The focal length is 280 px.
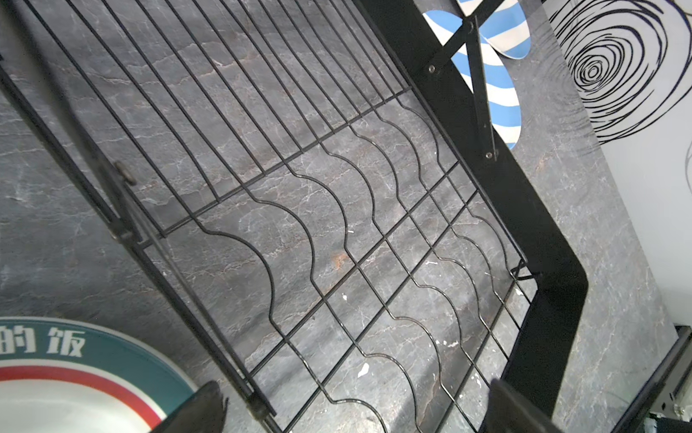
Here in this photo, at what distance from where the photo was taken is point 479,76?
24.9cm

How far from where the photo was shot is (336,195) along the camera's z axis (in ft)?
0.787

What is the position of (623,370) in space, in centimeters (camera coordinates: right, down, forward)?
(39.5, 20.5, 37.6)

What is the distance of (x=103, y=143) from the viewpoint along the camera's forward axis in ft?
0.606

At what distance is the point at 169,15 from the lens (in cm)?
22.5

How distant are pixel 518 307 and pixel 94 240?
1.245 ft

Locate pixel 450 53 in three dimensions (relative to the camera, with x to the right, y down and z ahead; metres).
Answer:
(0.094, -0.137, 0.258)

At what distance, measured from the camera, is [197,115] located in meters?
0.211

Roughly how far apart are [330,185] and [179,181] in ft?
0.357

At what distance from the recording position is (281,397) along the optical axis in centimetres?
18.5

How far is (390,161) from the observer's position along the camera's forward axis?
277mm

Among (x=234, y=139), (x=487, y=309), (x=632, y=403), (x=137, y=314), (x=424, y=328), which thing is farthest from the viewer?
(x=632, y=403)

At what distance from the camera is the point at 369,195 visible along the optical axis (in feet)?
0.843

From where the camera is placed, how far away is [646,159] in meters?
0.545

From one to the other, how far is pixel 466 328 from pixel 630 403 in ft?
1.062

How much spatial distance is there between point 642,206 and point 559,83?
0.291 m

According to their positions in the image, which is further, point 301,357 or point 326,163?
point 326,163

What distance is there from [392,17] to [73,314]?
322mm

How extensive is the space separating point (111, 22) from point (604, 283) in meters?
0.640

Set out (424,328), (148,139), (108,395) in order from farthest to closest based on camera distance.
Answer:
(424,328), (148,139), (108,395)

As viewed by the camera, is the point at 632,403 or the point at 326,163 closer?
the point at 326,163

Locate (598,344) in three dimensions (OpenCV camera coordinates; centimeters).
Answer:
(34.7, 16.5, 36.7)
